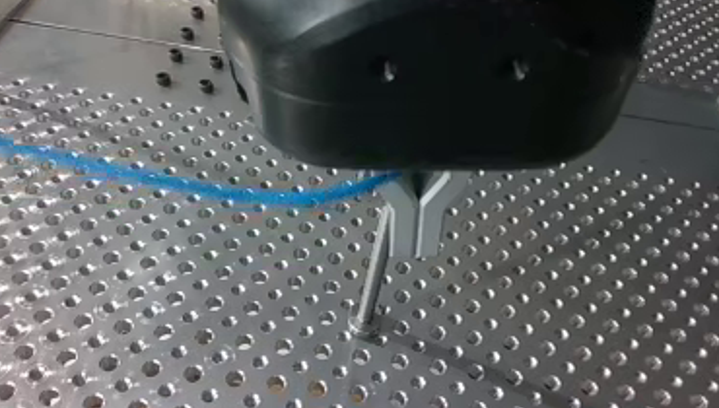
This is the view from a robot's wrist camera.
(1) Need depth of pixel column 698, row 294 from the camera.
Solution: 14.0 in
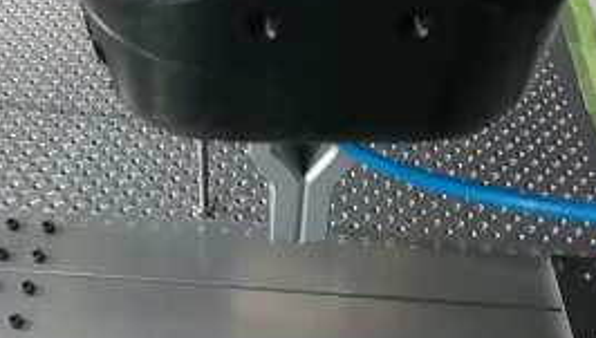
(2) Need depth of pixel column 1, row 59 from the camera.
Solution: 27.6 in
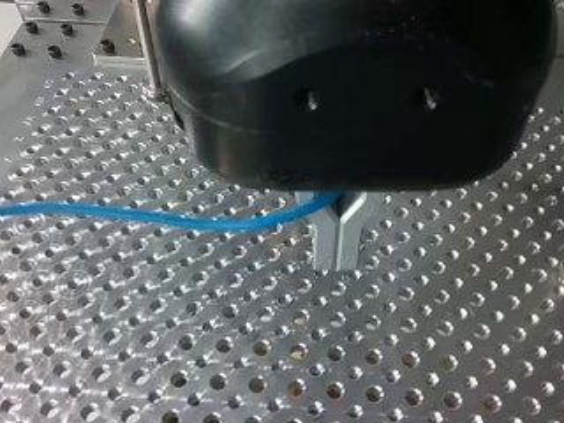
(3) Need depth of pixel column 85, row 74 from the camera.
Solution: 16.6 in
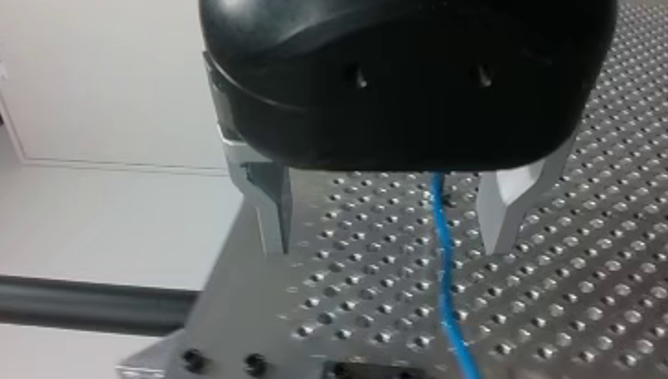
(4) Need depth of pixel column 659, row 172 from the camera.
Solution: 16.0 in
